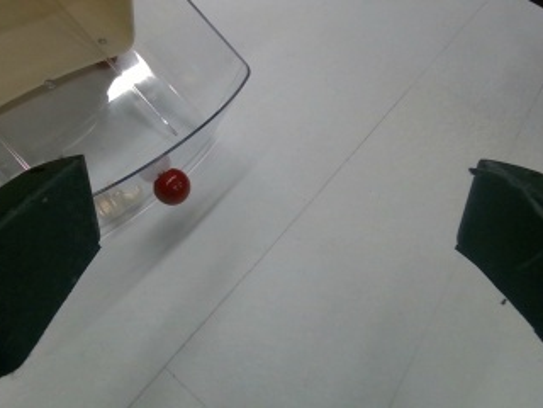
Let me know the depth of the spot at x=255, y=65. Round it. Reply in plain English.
I'd estimate 28 cm.

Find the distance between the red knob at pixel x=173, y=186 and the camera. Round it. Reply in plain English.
17 cm from the camera.

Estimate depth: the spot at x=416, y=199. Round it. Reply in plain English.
Approximately 25 cm.

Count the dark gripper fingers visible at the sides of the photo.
Two fingers

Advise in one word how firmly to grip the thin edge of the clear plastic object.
Gently

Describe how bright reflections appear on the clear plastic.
Strong white glare

